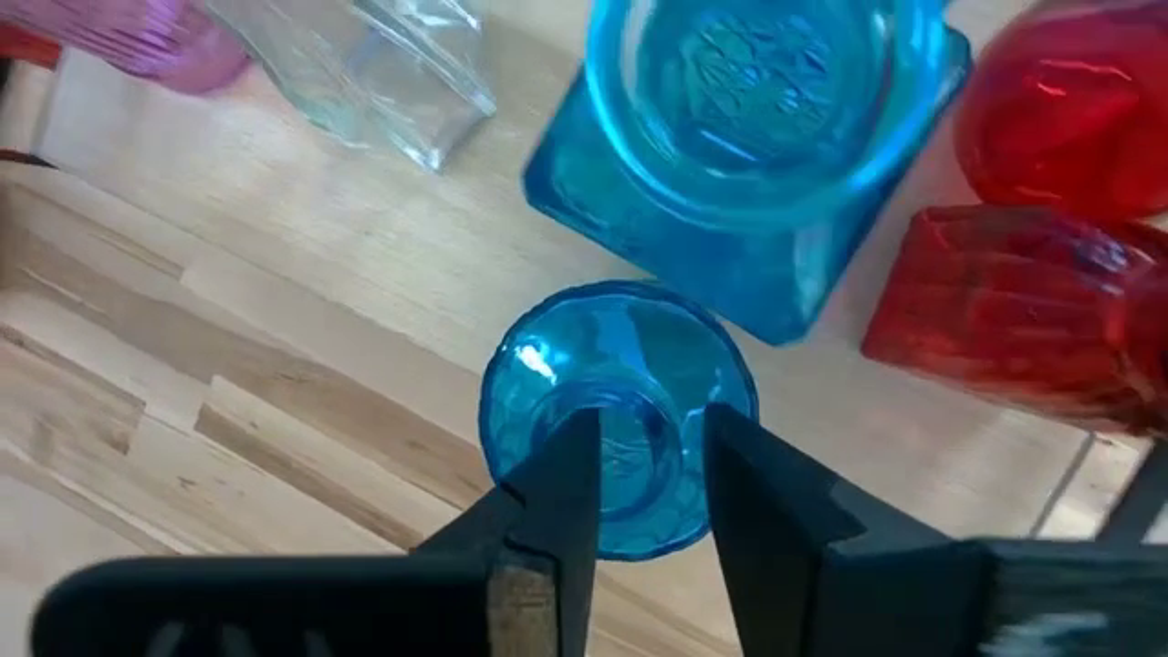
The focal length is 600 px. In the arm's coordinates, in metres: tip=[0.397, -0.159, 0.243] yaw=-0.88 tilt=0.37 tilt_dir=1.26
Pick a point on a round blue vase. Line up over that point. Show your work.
Round blue vase: pixel (621, 382)
Spot straight below the gripper: (653, 430)
Offset right in the picture ≈ -0.007 m
Offset up in the picture ≈ 0.009 m
Picture right, in the arm's axes = (cos(yaw), sin(yaw)) = (cos(-0.88), sin(-0.88)) = (0.637, -0.771)
Picture up, in the arm's axes = (-sin(yaw), cos(yaw)) = (0.771, 0.637)
Move = offset right × picture right + offset up × picture up = -0.007 × (0.637, -0.771) + 0.009 × (0.771, 0.637) = (0.002, 0.011) m
New position = tip + move = (0.397, -0.159) + (0.002, 0.011) = (0.399, -0.148) m
Distance to move = √(0.002² + 0.011²) = 0.011 m
Lined up before the move (within 0.02 m)? 0.011 < 0.02, so yes
